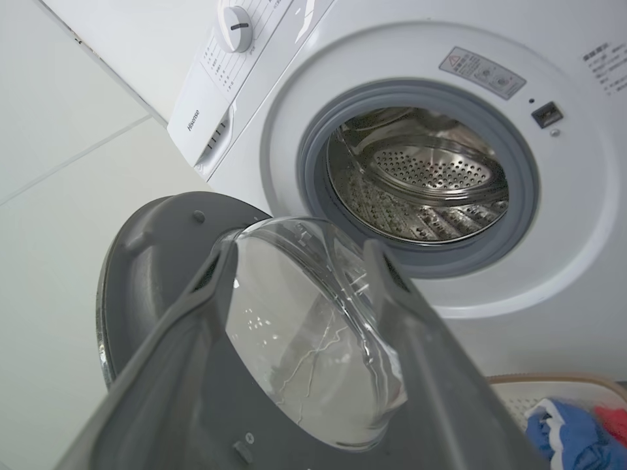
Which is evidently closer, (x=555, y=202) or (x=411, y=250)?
(x=555, y=202)

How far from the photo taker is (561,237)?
1.392ft

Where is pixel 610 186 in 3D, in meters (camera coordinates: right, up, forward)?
(0.319, 0.052, 0.350)

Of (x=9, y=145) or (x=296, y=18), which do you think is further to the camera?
(x=9, y=145)

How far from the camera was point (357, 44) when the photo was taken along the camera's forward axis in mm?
370

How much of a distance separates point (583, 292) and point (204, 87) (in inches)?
24.85

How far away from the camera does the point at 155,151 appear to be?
128.5cm

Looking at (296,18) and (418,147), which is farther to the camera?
(418,147)

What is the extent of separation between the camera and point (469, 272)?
53.2cm

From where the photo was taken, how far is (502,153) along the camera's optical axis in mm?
390

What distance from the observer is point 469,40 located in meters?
0.324

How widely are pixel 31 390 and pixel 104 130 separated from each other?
37.26 inches

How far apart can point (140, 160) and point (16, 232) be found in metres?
0.477

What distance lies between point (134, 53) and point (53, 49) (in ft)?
1.152

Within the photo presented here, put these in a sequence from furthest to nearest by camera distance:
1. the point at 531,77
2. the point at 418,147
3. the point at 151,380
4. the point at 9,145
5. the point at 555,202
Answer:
1. the point at 9,145
2. the point at 418,147
3. the point at 555,202
4. the point at 531,77
5. the point at 151,380

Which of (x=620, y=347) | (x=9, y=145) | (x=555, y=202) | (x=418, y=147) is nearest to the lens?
(x=555, y=202)

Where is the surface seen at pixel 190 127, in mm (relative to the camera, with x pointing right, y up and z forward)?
(-226, 197, 575)

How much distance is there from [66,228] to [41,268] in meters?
0.153

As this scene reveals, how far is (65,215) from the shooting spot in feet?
3.431

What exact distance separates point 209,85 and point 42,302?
88.8 centimetres

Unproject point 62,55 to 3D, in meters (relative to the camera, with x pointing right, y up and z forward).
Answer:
(-1.057, 0.759, 1.256)

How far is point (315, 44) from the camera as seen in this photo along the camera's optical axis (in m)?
0.381

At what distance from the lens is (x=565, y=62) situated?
292mm
